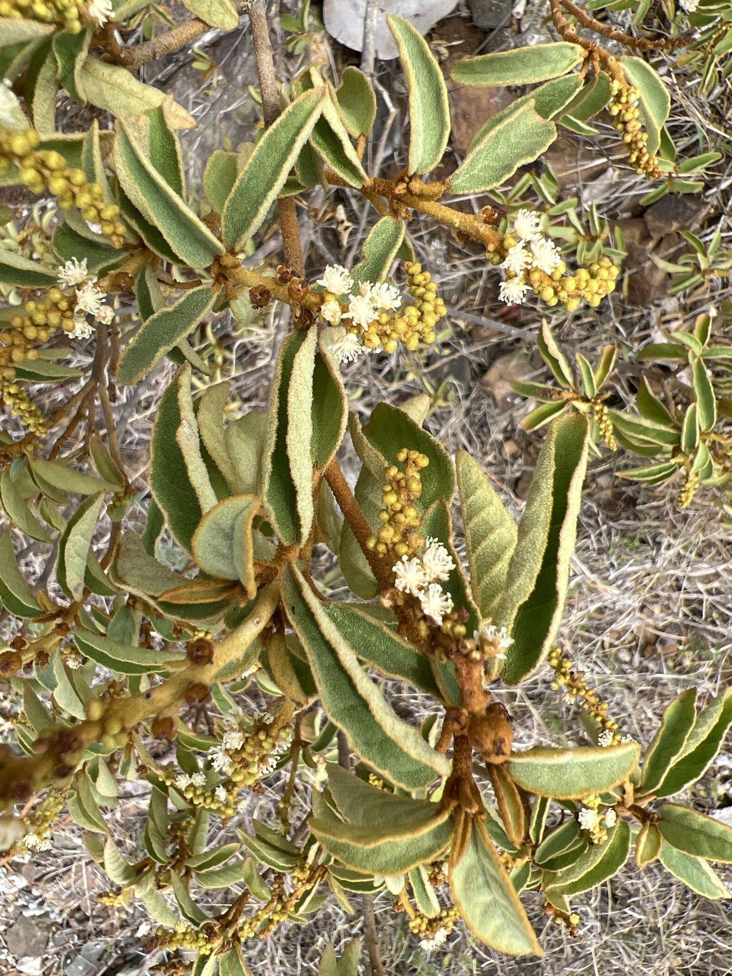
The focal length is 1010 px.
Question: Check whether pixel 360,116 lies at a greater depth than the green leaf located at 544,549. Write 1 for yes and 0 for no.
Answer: 1

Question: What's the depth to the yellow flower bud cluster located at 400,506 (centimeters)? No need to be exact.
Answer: 24 centimeters

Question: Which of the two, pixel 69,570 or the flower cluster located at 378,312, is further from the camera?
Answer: Pixel 69,570

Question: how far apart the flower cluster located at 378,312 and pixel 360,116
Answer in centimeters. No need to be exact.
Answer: 10 centimeters

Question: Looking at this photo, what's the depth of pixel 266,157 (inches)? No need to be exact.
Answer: 9 inches

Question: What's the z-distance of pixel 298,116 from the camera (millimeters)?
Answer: 232 millimeters

